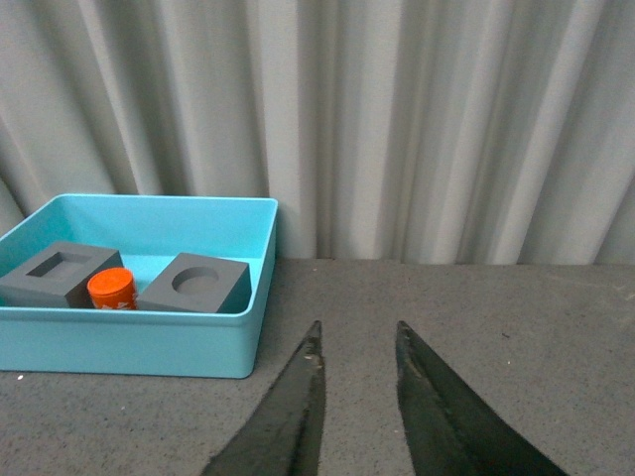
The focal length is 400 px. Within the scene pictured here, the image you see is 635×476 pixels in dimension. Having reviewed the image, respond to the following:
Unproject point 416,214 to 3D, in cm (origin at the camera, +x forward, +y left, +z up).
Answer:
(61.3, -15.2, 4.4)

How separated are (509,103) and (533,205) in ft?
0.487

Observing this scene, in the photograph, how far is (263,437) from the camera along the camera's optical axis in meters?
0.062

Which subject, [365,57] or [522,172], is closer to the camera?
[365,57]

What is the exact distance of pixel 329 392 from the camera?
40.6 centimetres

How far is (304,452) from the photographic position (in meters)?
0.066

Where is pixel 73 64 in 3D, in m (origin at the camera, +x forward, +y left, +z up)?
(0.491, 0.307, 0.224)

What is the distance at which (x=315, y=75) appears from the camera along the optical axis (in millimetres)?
486

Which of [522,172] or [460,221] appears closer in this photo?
[522,172]

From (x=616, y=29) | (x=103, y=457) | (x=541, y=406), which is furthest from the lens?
(x=616, y=29)

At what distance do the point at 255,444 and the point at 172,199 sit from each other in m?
0.538

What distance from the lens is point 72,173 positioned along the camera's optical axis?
0.545 metres

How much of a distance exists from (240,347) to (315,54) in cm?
34.8

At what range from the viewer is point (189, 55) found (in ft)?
1.535

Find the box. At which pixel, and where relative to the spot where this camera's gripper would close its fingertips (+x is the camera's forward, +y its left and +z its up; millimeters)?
(139, 342), offset (284, 183, -75)

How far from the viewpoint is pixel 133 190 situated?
584mm

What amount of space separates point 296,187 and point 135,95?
0.779ft

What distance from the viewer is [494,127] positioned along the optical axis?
526 millimetres
